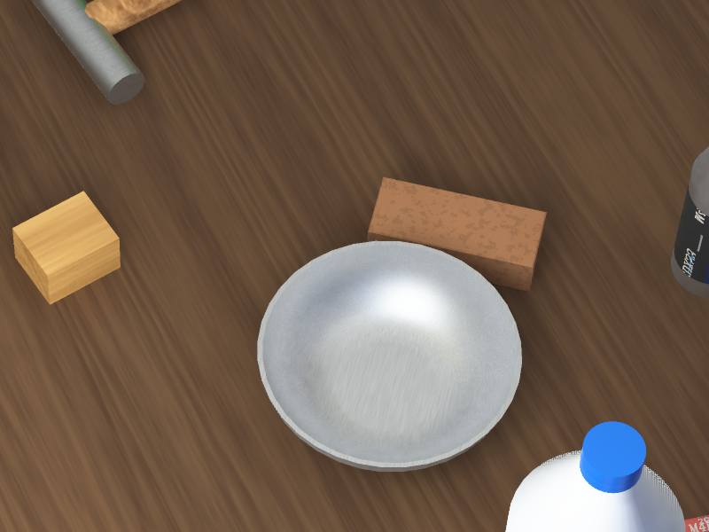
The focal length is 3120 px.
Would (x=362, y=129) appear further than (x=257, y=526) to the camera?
Yes

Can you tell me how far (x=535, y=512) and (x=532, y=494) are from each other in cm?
1.3

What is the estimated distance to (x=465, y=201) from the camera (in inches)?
74.19

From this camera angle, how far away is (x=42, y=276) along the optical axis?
1848 millimetres

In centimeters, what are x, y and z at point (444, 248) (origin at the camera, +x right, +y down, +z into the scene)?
(5.4, -1.0, 186.7)

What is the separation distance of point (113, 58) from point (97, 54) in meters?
0.011

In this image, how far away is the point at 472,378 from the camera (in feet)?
6.031

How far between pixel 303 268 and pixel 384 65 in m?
0.195

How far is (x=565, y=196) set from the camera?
6.312 feet

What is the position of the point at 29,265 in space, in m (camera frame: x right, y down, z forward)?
(-0.194, 0.000, 1.863)

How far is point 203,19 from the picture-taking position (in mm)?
1986

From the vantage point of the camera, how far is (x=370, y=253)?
1.849 metres

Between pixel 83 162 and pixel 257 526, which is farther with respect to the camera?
pixel 83 162

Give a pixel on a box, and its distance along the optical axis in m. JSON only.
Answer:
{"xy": [462, 229], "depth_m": 1.873}

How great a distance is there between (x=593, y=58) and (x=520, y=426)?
277mm

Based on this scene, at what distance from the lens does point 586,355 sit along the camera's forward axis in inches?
73.30

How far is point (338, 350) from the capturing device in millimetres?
1851
